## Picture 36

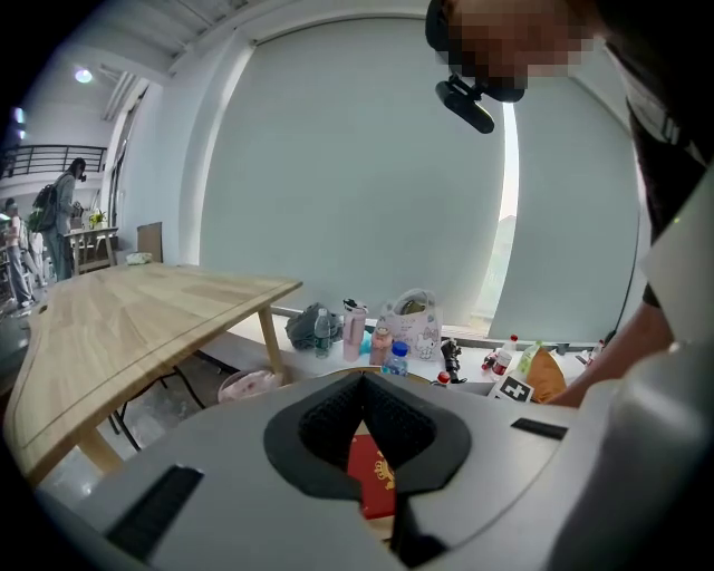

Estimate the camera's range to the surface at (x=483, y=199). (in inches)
The depth is 24.6 in.
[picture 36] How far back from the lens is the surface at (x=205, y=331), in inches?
The surface at (x=205, y=331) sits about 9.0 in away.
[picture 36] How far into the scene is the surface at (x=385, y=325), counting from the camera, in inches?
Roughly 27.5 in from the viewpoint.
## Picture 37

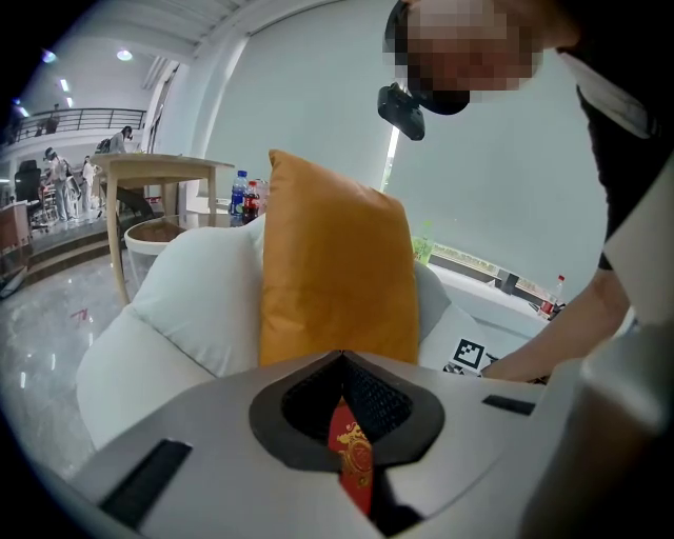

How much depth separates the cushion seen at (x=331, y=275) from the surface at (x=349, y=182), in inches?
2.0 in farther.
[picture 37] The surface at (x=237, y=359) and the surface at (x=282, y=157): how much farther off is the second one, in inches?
The gap is 1.6 in.
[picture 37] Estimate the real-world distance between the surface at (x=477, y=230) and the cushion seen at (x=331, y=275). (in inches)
They're about 32.0 in apart.
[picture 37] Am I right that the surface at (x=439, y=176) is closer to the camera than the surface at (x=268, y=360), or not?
no
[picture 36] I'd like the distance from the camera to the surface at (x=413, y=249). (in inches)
It's 29.3 in away.
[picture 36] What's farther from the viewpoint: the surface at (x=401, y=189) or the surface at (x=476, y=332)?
The surface at (x=476, y=332) is farther.
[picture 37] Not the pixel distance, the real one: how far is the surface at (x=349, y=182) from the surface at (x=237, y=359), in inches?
It's about 15.3 in.
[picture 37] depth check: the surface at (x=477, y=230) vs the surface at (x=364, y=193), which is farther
The more distant is the surface at (x=477, y=230).
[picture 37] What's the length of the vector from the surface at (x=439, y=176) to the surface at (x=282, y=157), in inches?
It's about 28.6 in.
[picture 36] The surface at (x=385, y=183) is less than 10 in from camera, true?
no
